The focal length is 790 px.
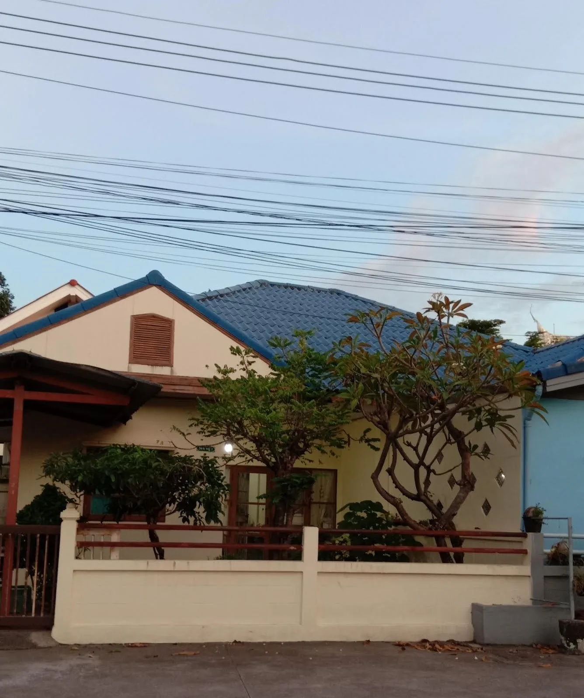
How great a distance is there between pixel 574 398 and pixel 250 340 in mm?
4945

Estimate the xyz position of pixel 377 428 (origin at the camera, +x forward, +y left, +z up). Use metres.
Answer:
(12.56, -1.35, -1.27)

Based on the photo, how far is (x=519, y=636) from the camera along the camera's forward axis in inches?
336

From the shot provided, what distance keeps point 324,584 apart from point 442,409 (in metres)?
2.34

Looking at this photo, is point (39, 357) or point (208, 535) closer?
point (39, 357)

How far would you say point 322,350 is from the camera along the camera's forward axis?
13.5 metres

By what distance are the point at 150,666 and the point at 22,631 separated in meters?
1.72

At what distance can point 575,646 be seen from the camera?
8.07m

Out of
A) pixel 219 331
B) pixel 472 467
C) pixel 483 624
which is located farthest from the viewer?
pixel 219 331

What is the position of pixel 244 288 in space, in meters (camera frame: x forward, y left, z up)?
(16.44, 0.99, 1.26)

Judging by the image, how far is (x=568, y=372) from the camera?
29.8 feet

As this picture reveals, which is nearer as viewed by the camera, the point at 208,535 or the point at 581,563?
the point at 581,563

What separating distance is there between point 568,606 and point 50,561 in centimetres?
566

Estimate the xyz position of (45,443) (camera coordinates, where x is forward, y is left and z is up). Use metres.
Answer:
(11.80, 3.69, -1.41)

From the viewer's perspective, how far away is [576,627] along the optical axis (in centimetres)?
805

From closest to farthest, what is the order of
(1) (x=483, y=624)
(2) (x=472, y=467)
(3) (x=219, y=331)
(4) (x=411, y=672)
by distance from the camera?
(4) (x=411, y=672), (1) (x=483, y=624), (2) (x=472, y=467), (3) (x=219, y=331)

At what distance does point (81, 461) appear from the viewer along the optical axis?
28.6ft

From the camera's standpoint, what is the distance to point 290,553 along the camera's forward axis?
9336 millimetres

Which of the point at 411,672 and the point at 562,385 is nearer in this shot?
the point at 411,672

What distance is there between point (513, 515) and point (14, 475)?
5.85 m

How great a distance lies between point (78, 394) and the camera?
9430 mm

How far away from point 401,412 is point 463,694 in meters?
3.44

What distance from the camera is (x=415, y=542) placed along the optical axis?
986cm
